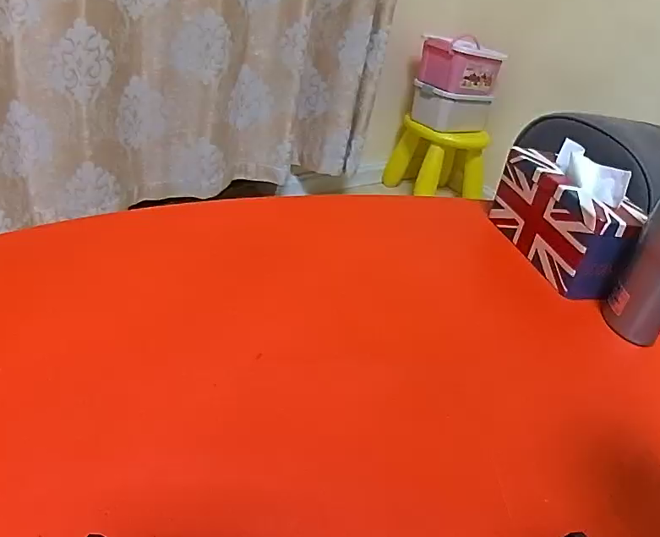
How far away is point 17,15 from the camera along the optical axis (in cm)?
80.6

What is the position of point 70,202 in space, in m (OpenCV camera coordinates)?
(-0.576, -0.176, 1.069)

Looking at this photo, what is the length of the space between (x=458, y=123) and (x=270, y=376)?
55.09 inches

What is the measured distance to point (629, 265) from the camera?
443 millimetres

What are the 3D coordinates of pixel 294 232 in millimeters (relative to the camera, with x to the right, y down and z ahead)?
(-34, -35, 503)

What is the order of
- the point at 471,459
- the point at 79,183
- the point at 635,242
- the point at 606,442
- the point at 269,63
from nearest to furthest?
the point at 471,459 < the point at 606,442 < the point at 635,242 < the point at 79,183 < the point at 269,63

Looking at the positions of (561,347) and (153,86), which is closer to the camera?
(561,347)

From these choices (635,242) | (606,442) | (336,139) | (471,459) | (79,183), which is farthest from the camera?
(336,139)

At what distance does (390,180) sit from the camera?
67.62 inches

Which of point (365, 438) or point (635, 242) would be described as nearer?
point (365, 438)

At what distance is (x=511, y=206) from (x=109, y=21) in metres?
0.862

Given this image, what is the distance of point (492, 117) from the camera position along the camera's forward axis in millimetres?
1653

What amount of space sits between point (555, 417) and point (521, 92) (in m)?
1.469

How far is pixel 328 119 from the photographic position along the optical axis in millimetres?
1425

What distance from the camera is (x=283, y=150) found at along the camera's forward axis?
4.466ft

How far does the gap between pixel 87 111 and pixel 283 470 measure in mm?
968

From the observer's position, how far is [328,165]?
59.16 inches

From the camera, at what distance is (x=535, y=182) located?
1.705 feet

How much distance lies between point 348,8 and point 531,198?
3.163 feet

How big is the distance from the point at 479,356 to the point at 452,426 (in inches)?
3.25

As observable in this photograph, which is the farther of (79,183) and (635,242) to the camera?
(79,183)

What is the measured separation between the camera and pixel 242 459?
28.0 cm

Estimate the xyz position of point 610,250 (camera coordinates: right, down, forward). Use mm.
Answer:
(272, -31, 459)
